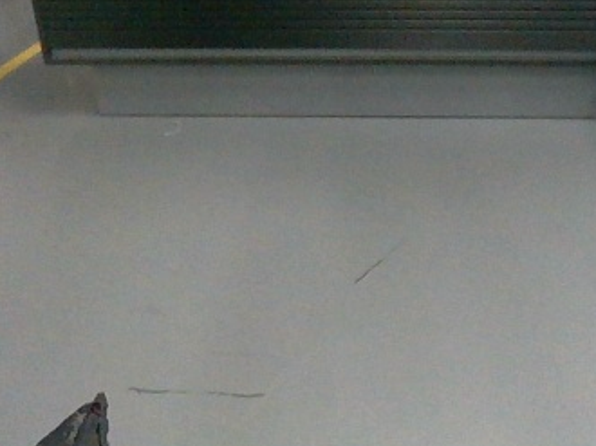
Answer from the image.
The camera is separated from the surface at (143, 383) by 98cm.
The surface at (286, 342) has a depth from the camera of 105cm.
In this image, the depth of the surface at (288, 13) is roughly 167cm.
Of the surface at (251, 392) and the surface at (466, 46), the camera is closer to the surface at (251, 392).
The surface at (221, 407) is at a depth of 93cm.
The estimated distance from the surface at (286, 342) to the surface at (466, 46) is 94cm.
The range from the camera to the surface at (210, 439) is 88cm.
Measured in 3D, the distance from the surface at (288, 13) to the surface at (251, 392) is 100cm.
